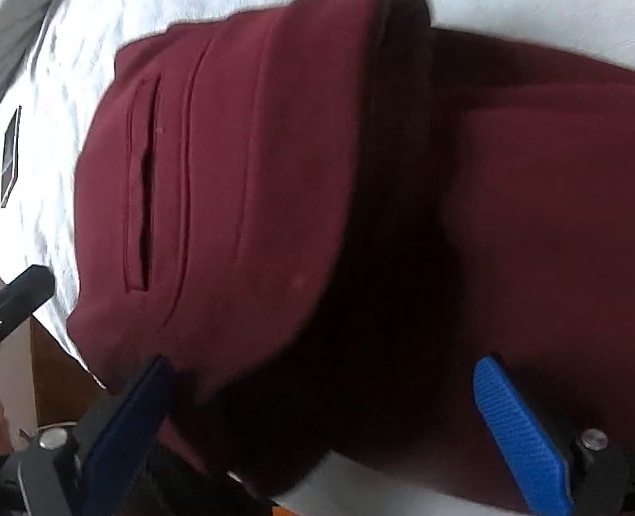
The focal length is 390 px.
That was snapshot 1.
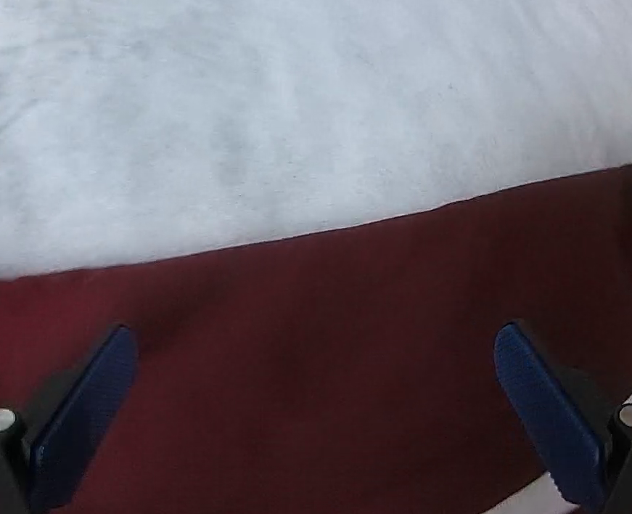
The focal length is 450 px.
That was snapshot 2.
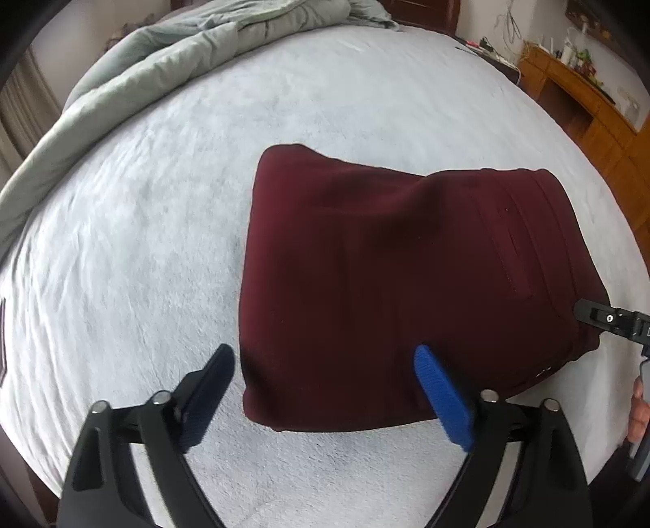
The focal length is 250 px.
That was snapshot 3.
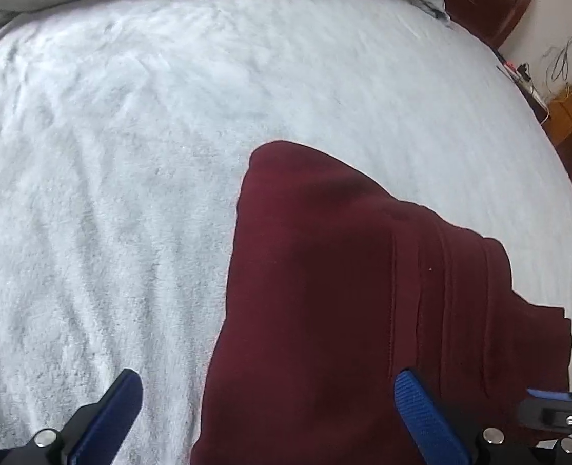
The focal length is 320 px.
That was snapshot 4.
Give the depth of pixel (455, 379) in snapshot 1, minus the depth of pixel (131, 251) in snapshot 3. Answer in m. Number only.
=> -0.076
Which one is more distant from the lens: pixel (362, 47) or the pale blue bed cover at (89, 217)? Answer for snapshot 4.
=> pixel (362, 47)
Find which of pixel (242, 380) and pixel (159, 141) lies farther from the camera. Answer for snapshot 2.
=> pixel (159, 141)
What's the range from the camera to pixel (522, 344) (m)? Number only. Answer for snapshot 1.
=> 0.122
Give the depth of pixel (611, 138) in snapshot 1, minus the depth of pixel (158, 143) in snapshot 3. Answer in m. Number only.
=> -0.178
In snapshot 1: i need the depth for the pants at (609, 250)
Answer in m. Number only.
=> 0.108
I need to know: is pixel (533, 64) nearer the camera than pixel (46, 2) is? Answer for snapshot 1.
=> yes
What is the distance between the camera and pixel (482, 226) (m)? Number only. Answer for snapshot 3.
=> 0.139
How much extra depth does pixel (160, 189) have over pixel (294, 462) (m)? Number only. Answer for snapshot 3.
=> 0.113
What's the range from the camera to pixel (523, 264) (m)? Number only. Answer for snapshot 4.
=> 0.330
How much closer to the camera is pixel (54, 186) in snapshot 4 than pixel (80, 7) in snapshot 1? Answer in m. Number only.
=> 0.223
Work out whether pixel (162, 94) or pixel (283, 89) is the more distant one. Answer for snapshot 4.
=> pixel (283, 89)
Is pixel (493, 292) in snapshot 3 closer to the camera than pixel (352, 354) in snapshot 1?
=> yes
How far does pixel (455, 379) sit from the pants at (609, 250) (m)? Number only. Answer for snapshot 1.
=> 0.073
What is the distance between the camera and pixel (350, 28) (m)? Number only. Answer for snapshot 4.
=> 0.550
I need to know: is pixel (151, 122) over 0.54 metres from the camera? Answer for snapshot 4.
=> no
